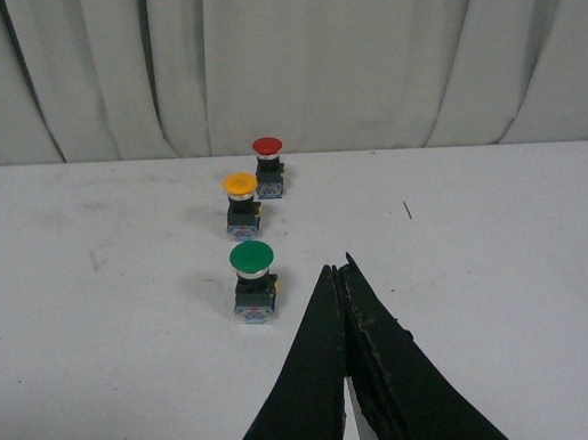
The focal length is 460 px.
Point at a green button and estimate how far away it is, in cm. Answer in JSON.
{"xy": [252, 257], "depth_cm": 39.0}
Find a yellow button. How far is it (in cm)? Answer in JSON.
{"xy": [240, 184], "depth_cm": 50.0}
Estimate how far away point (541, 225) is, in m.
0.541
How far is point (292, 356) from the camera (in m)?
0.073
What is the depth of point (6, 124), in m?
0.650
